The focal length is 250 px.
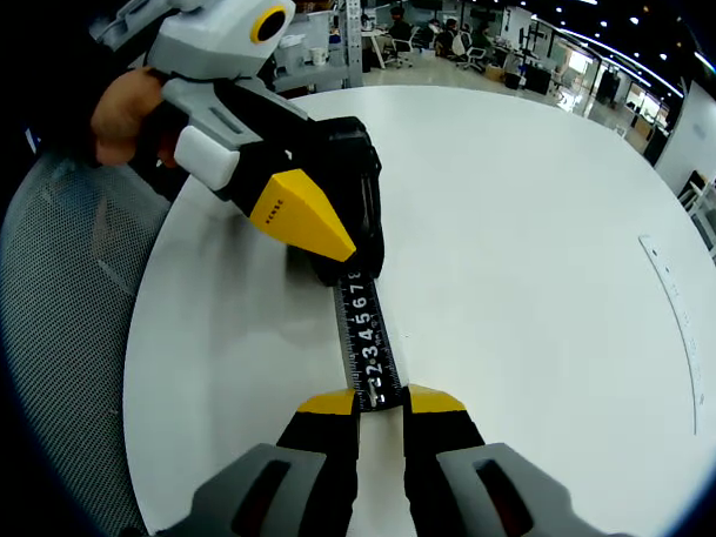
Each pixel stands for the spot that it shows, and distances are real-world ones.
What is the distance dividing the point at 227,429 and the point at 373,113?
1.289 ft

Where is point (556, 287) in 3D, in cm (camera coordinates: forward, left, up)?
(14.6, -15.1, -1.4)

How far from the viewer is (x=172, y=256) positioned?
0.193m

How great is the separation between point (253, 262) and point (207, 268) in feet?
0.148

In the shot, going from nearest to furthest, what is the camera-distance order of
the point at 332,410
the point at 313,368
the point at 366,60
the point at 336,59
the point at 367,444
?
1. the point at 332,410
2. the point at 367,444
3. the point at 313,368
4. the point at 336,59
5. the point at 366,60

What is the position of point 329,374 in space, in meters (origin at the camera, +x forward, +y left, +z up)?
(0.131, 0.016, -0.059)

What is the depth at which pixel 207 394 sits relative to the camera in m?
0.125

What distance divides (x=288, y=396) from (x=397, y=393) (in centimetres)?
6.2

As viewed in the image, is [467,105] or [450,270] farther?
[467,105]

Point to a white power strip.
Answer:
[680,313]

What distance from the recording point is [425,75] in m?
2.691

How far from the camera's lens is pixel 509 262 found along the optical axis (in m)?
0.161

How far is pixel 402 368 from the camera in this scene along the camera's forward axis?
13.0 cm

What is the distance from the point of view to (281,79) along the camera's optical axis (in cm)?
72.2

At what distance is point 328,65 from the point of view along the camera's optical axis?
2.505 feet

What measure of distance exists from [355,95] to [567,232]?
0.394m

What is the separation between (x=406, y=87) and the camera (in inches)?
15.40

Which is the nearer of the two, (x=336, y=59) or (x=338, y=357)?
(x=338, y=357)

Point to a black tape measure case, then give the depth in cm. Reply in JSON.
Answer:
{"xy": [341, 180], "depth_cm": 12.0}
